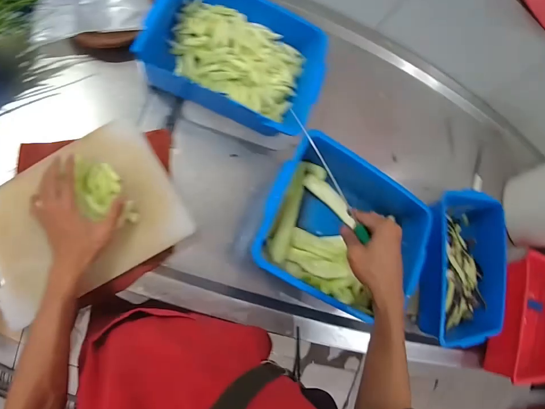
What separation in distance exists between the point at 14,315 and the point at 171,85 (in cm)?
47.2

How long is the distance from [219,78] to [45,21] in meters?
0.355

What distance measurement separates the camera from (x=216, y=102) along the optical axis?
55.2 centimetres

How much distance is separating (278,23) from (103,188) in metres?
0.434

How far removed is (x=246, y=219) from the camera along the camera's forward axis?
0.610 meters

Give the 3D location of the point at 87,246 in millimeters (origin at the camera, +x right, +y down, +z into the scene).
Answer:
(-252, 58, 430)

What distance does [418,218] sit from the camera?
0.631 m

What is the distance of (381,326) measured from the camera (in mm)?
431

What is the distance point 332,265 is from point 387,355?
212 mm

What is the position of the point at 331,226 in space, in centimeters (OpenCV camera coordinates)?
(11.2, 4.1, 64.8)

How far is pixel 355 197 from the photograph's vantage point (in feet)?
2.190

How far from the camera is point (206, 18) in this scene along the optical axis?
1.839ft

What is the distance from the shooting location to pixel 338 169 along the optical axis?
0.625m

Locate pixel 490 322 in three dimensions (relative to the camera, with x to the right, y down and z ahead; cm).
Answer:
(52.2, 25.8, 66.2)

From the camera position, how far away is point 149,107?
0.569m

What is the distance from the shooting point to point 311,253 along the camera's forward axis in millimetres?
593
